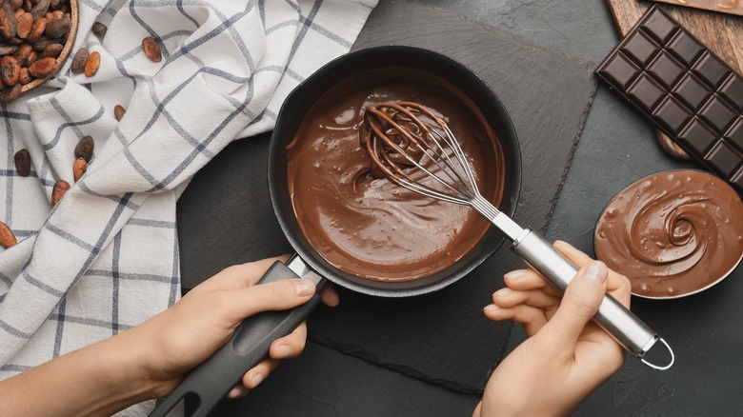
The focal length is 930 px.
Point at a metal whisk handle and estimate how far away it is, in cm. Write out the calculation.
Pixel: (609, 305)
Endpoints: (519, 236), (670, 366)
Span in the image = √((670 - 519)² + (366 - 236)²) = 199 px
Physical span ≈ 12.8 cm
Distance from the camera = focal length × physical span / span in the image = 930 × 12.8 / 199 = 59.8 cm
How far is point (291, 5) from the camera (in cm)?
73.4
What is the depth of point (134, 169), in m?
0.705
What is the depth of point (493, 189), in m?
0.695
